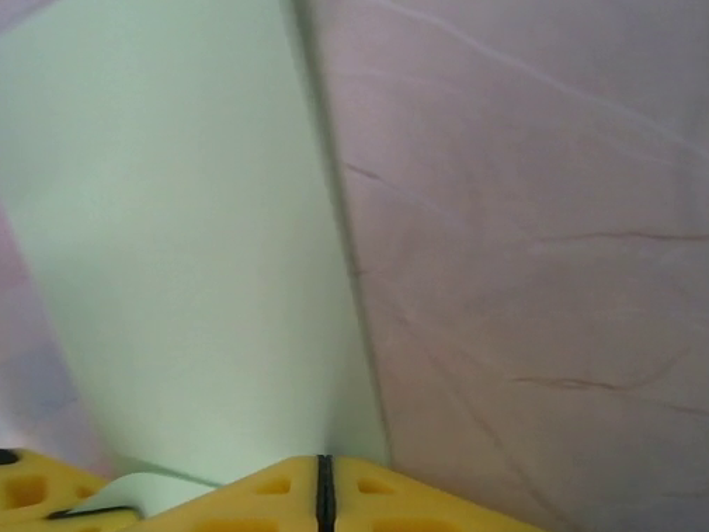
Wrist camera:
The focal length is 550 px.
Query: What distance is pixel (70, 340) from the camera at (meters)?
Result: About 0.145 m.
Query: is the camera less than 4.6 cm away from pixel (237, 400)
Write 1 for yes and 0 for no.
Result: 0
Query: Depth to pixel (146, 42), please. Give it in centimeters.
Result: Roughly 9.2 cm from the viewpoint.
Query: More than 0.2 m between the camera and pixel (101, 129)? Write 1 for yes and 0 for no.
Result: 0
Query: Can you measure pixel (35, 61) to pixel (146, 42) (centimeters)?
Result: Around 4.2 cm.
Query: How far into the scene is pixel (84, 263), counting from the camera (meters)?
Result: Its depth is about 0.128 m.
